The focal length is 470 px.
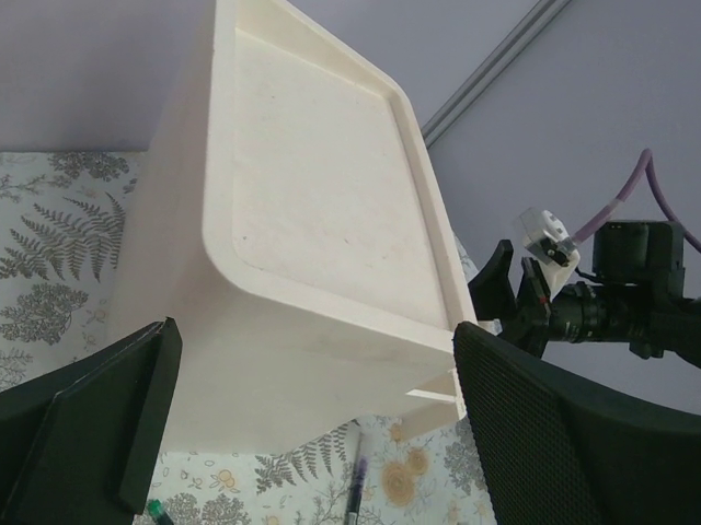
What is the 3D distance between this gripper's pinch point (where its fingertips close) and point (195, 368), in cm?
13.2

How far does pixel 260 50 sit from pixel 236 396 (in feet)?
0.828

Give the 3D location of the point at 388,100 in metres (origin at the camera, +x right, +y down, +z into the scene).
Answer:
(0.033, -0.146, 0.428)

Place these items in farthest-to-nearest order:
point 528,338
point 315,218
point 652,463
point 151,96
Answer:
point 151,96 → point 528,338 → point 315,218 → point 652,463

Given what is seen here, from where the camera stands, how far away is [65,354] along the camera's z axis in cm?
38.7

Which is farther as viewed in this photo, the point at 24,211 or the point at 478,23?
the point at 478,23

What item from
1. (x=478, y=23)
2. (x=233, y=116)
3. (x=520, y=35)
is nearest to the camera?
(x=233, y=116)

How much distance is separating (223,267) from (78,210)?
359 millimetres

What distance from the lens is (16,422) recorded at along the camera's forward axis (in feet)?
0.222

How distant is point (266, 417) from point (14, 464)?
289mm

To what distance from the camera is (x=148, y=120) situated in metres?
0.520

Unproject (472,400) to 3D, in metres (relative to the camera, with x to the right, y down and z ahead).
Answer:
(0.033, 0.038, 0.130)

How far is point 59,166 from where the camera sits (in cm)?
47.9

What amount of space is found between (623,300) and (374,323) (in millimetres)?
318

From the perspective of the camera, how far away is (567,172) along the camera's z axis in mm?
765

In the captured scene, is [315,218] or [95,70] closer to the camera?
[315,218]

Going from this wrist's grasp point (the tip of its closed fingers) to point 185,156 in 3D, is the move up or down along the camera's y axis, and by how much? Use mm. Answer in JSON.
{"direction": "up", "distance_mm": 79}

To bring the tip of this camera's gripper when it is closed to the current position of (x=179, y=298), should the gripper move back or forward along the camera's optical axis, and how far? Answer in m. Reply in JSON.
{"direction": "forward", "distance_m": 0.065}

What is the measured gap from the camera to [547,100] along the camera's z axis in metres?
0.764

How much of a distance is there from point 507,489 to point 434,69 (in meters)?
0.733

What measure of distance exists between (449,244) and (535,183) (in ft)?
1.735

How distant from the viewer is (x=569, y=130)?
75.2 centimetres

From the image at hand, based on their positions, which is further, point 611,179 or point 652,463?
point 611,179

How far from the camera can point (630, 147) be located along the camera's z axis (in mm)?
702

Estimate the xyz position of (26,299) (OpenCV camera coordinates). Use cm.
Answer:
(-28.5, 3.2, 39.3)

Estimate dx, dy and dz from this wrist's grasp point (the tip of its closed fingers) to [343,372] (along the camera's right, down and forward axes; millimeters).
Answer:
(7, 45, 133)

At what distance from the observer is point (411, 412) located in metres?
0.432
